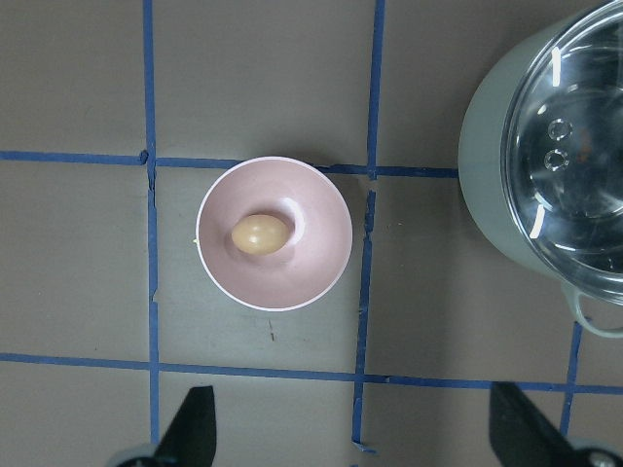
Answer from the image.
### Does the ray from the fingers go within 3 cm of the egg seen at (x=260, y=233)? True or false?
False.

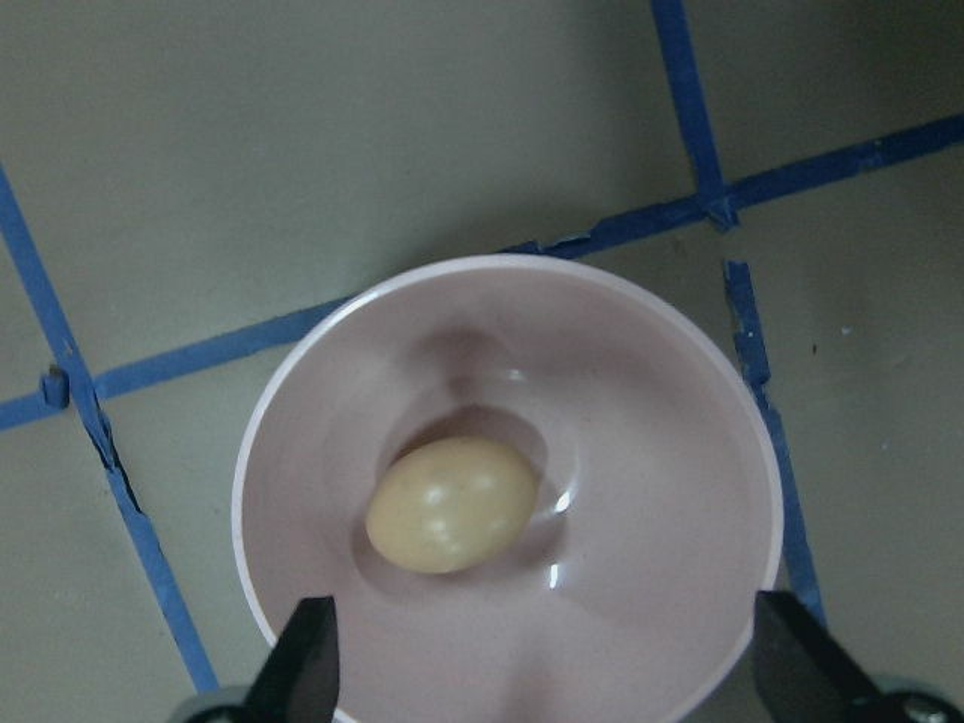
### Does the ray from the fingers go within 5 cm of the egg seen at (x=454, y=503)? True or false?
True.

